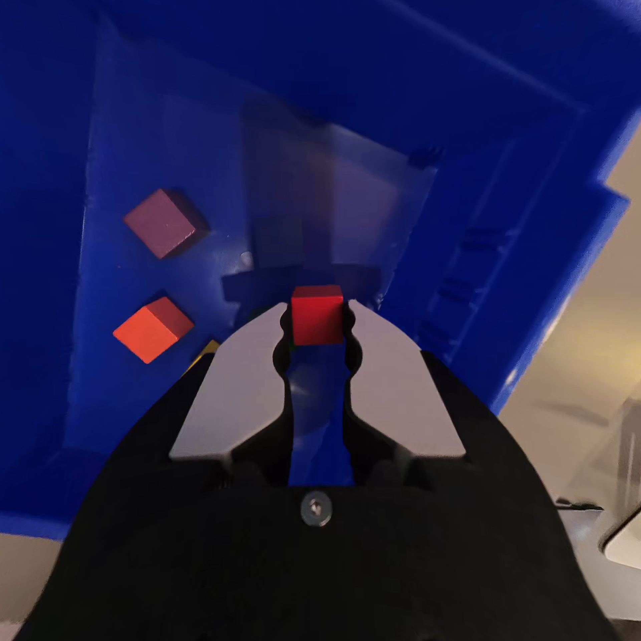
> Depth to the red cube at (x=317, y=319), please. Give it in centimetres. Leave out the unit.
13.2
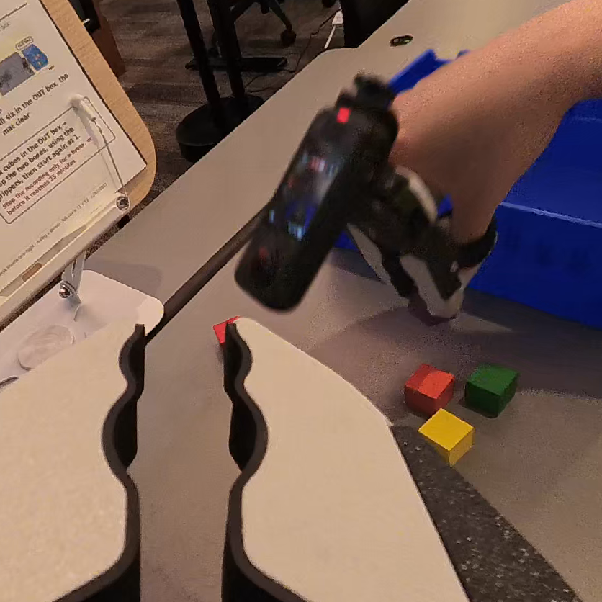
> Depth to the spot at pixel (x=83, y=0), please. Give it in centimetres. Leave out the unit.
99.8
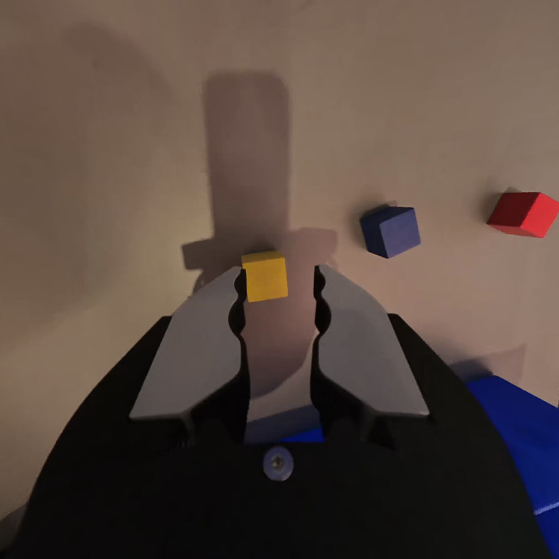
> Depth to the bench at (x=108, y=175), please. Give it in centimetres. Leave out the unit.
14.7
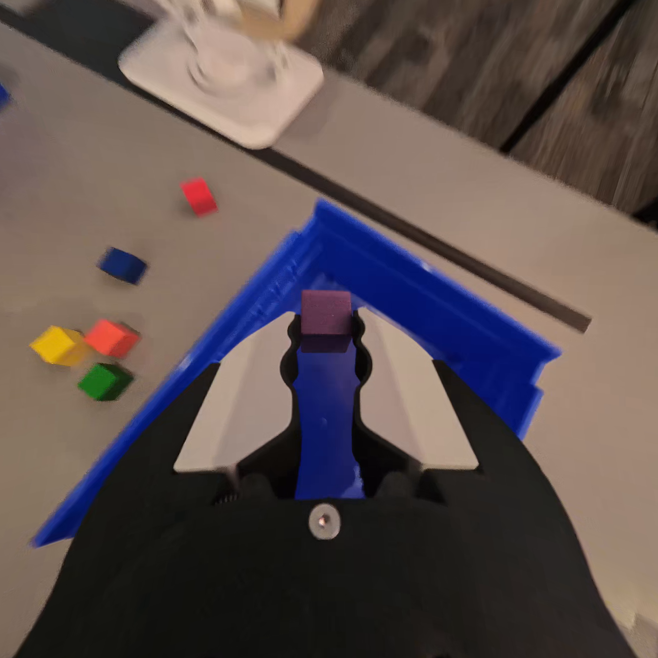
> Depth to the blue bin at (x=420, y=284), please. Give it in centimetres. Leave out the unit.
22.7
